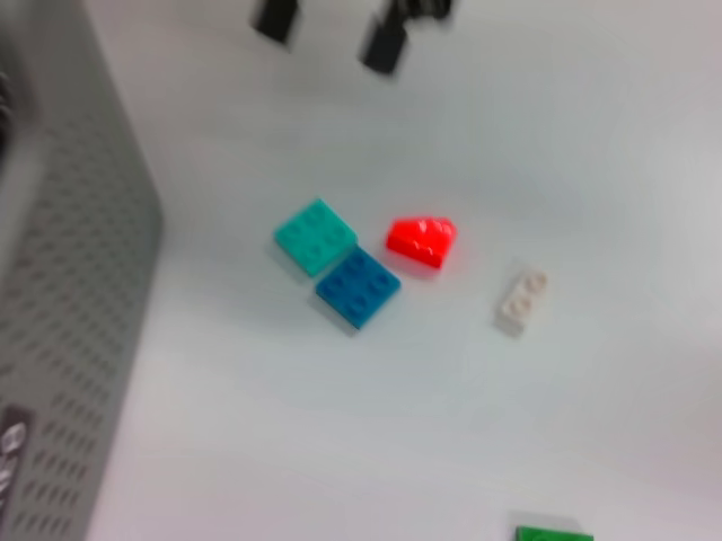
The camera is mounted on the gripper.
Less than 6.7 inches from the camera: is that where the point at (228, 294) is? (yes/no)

No.

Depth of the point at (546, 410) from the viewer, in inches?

Approximately 13.1 inches.

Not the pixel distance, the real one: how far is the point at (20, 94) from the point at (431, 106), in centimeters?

The distance is about 26.0 centimeters.

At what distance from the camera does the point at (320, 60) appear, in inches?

Around 16.4 inches.

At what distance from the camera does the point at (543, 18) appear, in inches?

Close to 17.1 inches.

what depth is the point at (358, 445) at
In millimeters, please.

323 millimeters or so.

